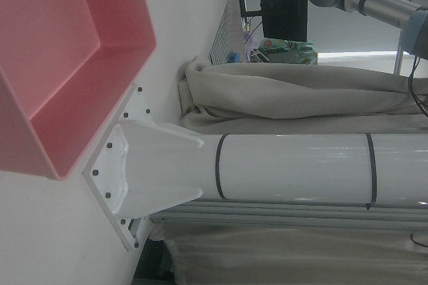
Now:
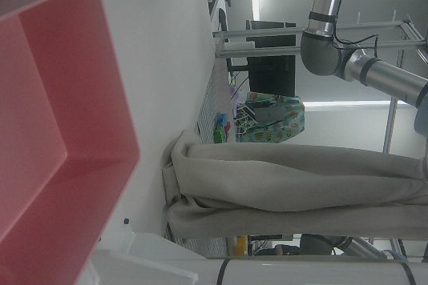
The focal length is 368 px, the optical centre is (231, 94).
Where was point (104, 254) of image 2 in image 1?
[131, 122]
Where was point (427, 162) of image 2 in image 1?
[413, 78]
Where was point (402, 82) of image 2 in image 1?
[396, 8]
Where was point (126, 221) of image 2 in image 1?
[147, 111]
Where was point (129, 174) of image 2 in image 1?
[148, 55]
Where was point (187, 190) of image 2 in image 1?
[199, 101]
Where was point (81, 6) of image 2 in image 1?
out of view
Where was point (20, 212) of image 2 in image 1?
[69, 76]
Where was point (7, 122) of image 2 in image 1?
[57, 6]
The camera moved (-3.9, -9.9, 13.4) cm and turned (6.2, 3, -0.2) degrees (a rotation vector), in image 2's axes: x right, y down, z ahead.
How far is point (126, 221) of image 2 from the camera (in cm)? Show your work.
In image 1: (147, 111)
Lens distortion: small
With the camera's turn undone = (147, 111) rotated by (-6.2, -3, 0.2) degrees = (125, 151)
Disparity in y = 151 - 221 = -70 px
Pixels from centre = 151 - 94 = 57 px
Depth = (focal length · move down - pixels from centre · move ahead) / disparity = (368 · (-9.9) - 57 · 13.4) / (-70) = (-3643.2 - 763.8) / (-70) = -4407 / (-70) = 63.0 cm
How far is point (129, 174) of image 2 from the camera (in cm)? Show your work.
In image 1: (148, 55)
Lens distortion: small
With the camera's turn undone = (148, 55) rotated by (-6.2, -3, 0.2) degrees = (128, 94)
Disparity in y = 94 - 174 = -80 px
Pixels from centre = 94 - 94 = 0 px
Depth = (focal length · move down - pixels from centre · move ahead) / disparity = (368 · (-9.9) - 0 · 13.4) / (-80) = (-3643.2 - 0) / (-80) = -3643.2 / (-80) = 45.5 cm
